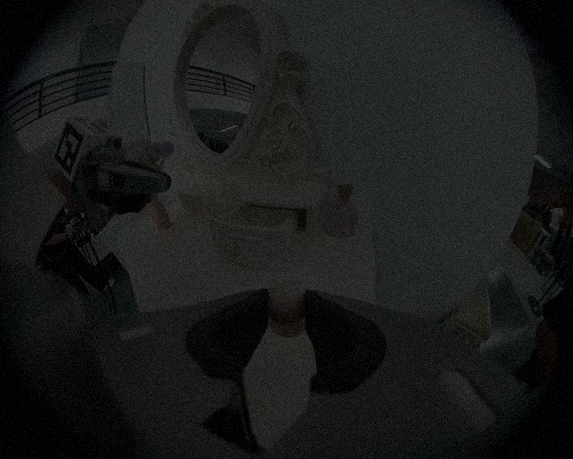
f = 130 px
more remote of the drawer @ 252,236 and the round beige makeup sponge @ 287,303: the drawer
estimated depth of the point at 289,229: 24.1cm
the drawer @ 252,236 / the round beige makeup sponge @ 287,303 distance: 13.1cm
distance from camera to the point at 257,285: 19.9cm
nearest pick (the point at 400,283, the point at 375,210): the point at 375,210
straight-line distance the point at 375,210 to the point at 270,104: 37.1cm
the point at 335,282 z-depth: 19.4cm
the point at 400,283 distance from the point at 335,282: 38.0cm
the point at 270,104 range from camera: 25.6cm
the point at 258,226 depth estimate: 30.6cm
